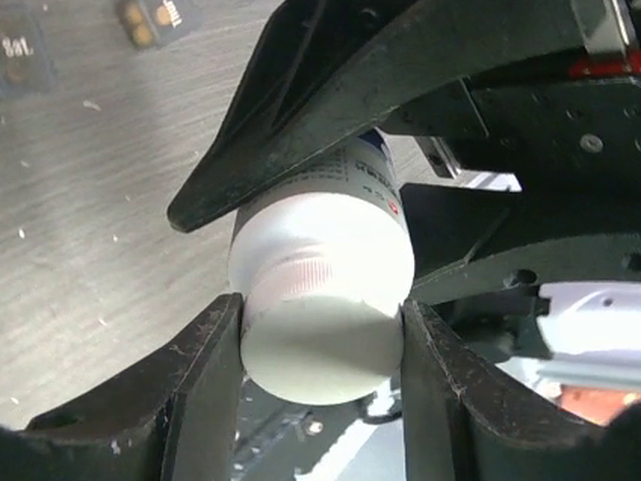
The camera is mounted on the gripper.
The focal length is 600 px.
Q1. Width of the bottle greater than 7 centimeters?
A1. nope

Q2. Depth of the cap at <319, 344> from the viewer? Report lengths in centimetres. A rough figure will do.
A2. about 13 centimeters

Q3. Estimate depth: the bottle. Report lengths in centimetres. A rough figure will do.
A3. about 14 centimeters

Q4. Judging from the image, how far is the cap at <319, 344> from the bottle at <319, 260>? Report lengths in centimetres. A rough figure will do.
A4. about 2 centimeters

